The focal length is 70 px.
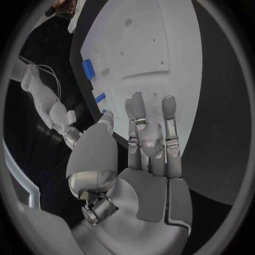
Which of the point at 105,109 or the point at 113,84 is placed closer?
the point at 113,84

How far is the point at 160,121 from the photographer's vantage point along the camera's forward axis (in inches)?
6.19

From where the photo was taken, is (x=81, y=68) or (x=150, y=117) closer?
(x=150, y=117)

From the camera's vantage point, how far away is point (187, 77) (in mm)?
78

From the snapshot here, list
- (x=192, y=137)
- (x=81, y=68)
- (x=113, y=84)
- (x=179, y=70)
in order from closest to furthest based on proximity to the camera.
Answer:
(x=179, y=70) < (x=192, y=137) < (x=113, y=84) < (x=81, y=68)

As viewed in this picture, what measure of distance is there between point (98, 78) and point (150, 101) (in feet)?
0.659

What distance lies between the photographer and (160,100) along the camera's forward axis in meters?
0.127

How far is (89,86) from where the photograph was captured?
309 millimetres

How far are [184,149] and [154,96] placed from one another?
0.133 metres

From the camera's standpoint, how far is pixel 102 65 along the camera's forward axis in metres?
0.153

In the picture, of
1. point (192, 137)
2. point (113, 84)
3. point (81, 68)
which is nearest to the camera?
point (192, 137)

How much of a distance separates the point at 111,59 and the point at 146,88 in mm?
103

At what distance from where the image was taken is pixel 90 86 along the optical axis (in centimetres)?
30.4

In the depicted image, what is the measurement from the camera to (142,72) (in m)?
0.116

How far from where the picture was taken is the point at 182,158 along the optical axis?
0.170 metres

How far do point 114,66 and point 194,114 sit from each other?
189mm

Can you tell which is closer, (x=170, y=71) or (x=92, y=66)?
(x=170, y=71)

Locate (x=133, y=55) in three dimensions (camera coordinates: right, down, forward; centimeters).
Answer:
(0.8, -10.8, 10.7)

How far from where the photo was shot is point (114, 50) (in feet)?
0.398

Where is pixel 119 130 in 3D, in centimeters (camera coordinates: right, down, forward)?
(-4.2, 0.8, 33.2)

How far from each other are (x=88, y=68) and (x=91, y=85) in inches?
3.98

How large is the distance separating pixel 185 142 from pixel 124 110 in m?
0.183

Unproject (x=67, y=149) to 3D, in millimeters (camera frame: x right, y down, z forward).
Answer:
(-1031, 278, 927)
